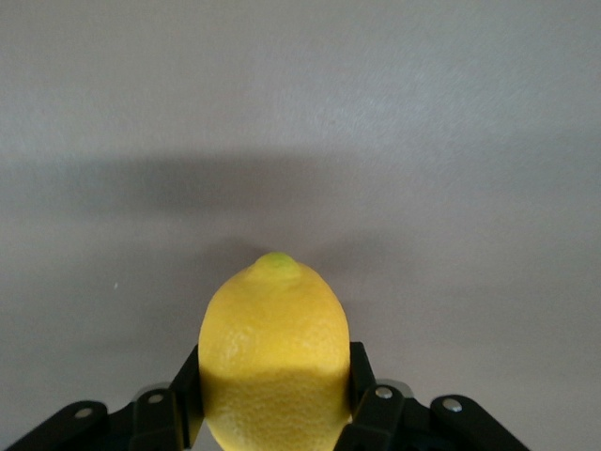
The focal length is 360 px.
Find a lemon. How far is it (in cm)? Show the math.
Pixel: (274, 357)
Edge pixels: (199, 353), (348, 351)
Apparent span = √((348 - 199)² + (353 - 351)²) = 149 px
Physical span ≈ 5.6 cm
Depth = focal length · physical span / apparent span = 360 · 5.6 / 149 = 13.5 cm
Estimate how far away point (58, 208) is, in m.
0.191
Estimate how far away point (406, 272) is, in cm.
19.9
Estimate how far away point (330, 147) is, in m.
0.185
